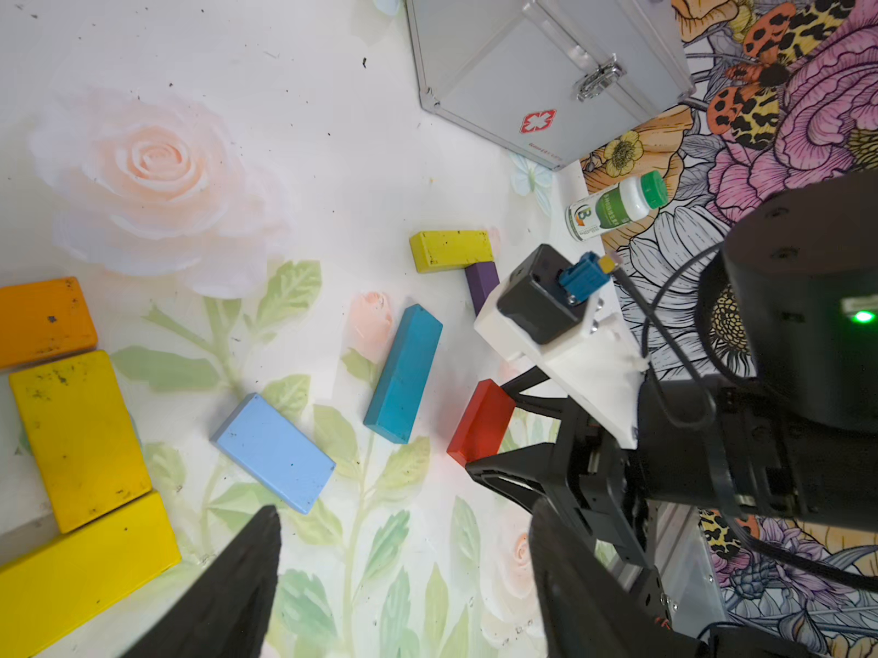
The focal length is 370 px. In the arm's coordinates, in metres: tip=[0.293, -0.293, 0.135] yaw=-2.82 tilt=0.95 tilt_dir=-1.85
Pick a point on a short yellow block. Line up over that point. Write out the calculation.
Short yellow block: at (79, 439)
Going straight down, the gripper lands at: (264, 480)
Offset right in the picture ≈ -0.073 m
Offset up in the picture ≈ 0.019 m
Picture right, in the arm's axes = (cos(yaw), sin(yaw)) = (cos(-2.82), sin(-2.82)) = (-0.949, -0.316)
Picture up, in the arm's axes = (-sin(yaw), cos(yaw)) = (0.316, -0.949)
Move = offset right * picture right + offset up * picture up = -0.073 * (-0.949, -0.316) + 0.019 * (0.316, -0.949) = (0.075, 0.005) m
Target = tip + move = (0.293, -0.293) + (0.075, 0.005) = (0.368, -0.288) m
Distance to move = sqrt(0.075^2 + 0.005^2) = 0.075 m
Lined up before the move (within 0.02 m)? 0.075 >= 0.02, so no
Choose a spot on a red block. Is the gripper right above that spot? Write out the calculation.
Red block: at (476, 421)
Going straight down, the gripper lands at: (264, 480)
Offset right in the picture ≈ 0.140 m
Offset up in the picture ≈ 0.027 m
Picture right, in the arm's axes = (cos(yaw), sin(yaw)) = (cos(-2.82), sin(-2.82)) = (-0.949, -0.316)
Picture up, in the arm's axes = (-sin(yaw), cos(yaw)) = (0.316, -0.949)
Move = offset right * picture right + offset up * picture up = 0.140 * (-0.949, -0.316) + 0.027 * (0.316, -0.949) = (-0.124, -0.070) m
Target = tip + move = (0.293, -0.293) + (-0.124, -0.070) = (0.169, -0.363) m
Distance to move = sqrt((-0.124)^2 + (-0.070)^2) = 0.142 m
Lined up (within 0.02 m)? 0.142 >= 0.02, so no
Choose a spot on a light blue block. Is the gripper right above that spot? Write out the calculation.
Light blue block: at (273, 453)
Going straight down, the gripper lands at: (264, 480)
Offset right in the picture ≈ 0.004 m
Offset up in the picture ≈ 0.011 m
Picture right, in the arm's axes = (cos(yaw), sin(yaw)) = (cos(-2.82), sin(-2.82)) = (-0.949, -0.316)
Picture up, in the arm's axes = (-sin(yaw), cos(yaw)) = (0.316, -0.949)
Move = offset right * picture right + offset up * picture up = 0.004 * (-0.949, -0.316) + 0.011 * (0.316, -0.949) = (0.000, -0.012) m
Target = tip + move = (0.293, -0.293) + (0.000, -0.012) = (0.293, -0.305) m
Distance to move = sqrt(0.000^2 + (-0.012)^2) = 0.012 m
Lined up (within 0.02 m)? 0.012 < 0.02, so yes
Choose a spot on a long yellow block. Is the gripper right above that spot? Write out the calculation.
Long yellow block: at (65, 574)
Going straight down, the gripper lands at: (264, 480)
Offset right in the picture ≈ -0.069 m
Offset up in the picture ≈ -0.026 m
Picture right, in the arm's axes = (cos(yaw), sin(yaw)) = (cos(-2.82), sin(-2.82)) = (-0.949, -0.316)
Picture up, in the arm's axes = (-sin(yaw), cos(yaw)) = (0.316, -0.949)
Move = offset right * picture right + offset up * picture up = -0.069 * (-0.949, -0.316) + (-0.026) * (0.316, -0.949) = (0.057, 0.046) m
Target = tip + move = (0.293, -0.293) + (0.057, 0.046) = (0.350, -0.247) m
Distance to move = sqrt(0.057^2 + 0.046^2) = 0.073 m
Lined up (within 0.02 m)? 0.073 >= 0.02, so no
